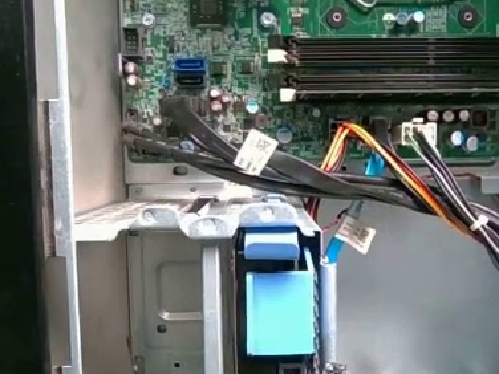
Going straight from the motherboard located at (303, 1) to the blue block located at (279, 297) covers 8 inches.
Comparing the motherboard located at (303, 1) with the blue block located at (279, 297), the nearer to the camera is the blue block.
